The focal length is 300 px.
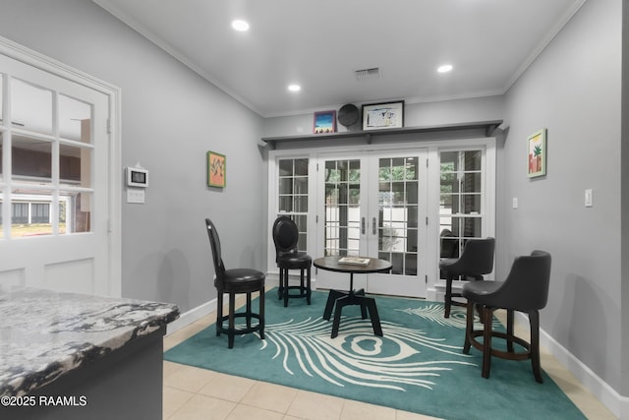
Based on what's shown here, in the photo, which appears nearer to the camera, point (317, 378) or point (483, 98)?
point (317, 378)

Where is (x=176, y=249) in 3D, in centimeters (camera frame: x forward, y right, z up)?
(295, -138, -39)

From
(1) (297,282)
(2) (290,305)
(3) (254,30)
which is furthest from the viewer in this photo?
(1) (297,282)

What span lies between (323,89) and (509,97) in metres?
2.23

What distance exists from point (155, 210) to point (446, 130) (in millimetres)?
3601

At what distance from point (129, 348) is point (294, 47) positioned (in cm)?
285

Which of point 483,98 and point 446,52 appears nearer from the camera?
point 446,52

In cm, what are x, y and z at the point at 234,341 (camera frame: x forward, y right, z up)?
(265, -72, -118)

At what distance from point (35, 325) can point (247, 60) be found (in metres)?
2.99

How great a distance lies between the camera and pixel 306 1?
2211mm

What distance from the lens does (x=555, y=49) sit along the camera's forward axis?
2.48 m

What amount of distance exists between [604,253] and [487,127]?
2301 mm

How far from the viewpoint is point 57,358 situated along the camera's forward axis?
0.53 m

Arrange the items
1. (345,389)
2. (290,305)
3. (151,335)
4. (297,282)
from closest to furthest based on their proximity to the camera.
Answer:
1. (151,335)
2. (345,389)
3. (290,305)
4. (297,282)

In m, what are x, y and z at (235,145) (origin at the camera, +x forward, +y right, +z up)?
(3.94, -1.06, 0.87)

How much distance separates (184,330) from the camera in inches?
115

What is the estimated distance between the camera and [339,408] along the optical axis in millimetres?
1811

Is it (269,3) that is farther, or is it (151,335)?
(269,3)

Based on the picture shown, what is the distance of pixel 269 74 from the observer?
337cm

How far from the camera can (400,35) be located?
2.62 m

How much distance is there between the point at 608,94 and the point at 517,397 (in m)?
2.02

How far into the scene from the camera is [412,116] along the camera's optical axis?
405 cm

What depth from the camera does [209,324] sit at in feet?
10.2
